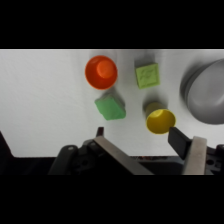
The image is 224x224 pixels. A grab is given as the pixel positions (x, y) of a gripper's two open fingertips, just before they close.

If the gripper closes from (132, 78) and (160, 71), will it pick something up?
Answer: Yes

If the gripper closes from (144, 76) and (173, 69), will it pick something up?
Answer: No

